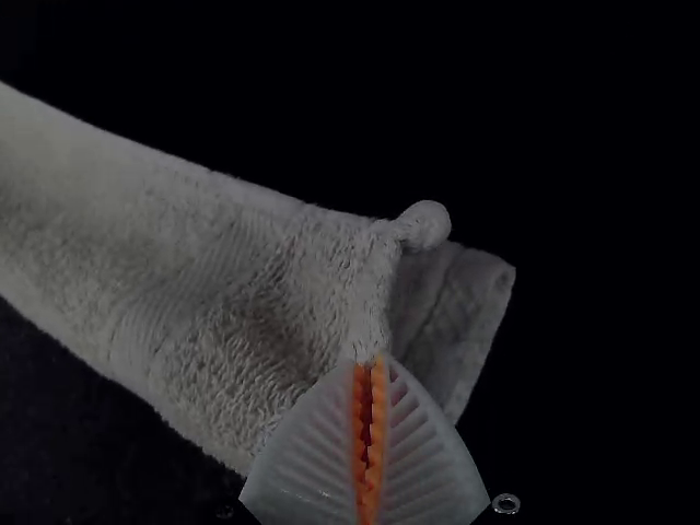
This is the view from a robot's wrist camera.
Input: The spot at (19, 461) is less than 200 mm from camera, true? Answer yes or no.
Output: no
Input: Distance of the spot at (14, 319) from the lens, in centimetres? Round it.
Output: Roughly 27 cm from the viewpoint.
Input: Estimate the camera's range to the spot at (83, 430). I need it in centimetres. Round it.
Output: Its depth is about 24 cm.
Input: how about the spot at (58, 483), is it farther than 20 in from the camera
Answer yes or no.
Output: no
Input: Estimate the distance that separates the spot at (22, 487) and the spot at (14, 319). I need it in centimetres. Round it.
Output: I'd say 9 cm.
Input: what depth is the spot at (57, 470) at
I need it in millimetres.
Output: It's about 237 mm away.
